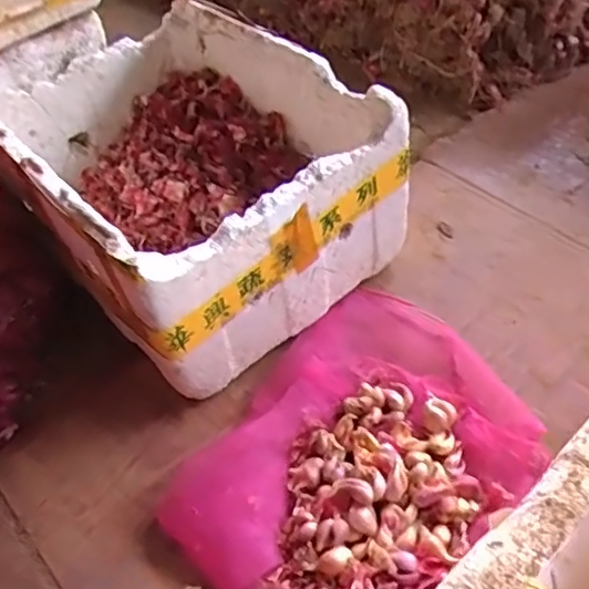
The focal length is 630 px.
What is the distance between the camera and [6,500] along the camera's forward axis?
2.647 feet

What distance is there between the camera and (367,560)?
2.318ft

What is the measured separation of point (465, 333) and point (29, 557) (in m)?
0.66

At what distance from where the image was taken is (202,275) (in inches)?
29.39

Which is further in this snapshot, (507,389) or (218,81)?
(218,81)

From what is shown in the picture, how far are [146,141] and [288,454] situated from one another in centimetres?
61.1

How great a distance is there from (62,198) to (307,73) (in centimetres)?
41.6

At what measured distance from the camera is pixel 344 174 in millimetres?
824

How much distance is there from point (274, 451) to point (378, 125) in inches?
17.58

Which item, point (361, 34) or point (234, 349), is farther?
point (361, 34)

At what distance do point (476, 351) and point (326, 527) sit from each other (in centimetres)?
35.5

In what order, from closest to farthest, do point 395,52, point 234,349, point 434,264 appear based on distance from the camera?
point 234,349, point 434,264, point 395,52

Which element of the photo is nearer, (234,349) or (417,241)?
(234,349)

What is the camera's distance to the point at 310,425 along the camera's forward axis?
830mm

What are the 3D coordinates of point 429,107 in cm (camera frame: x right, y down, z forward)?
(29.8, -41.2, 140.1)

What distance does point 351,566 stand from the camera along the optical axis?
68.9 centimetres

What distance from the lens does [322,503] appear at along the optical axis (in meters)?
0.75

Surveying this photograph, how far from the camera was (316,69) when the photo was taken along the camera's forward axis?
941mm

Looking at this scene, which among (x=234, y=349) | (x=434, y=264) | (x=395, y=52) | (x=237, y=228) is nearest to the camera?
(x=237, y=228)

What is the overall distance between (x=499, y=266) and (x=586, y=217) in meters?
0.19

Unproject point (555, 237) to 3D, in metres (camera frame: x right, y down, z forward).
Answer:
(0.434, -0.095, 1.043)

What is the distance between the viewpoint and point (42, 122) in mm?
1088

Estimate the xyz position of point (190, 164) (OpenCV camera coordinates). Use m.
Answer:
(-0.170, -0.213, 1.048)
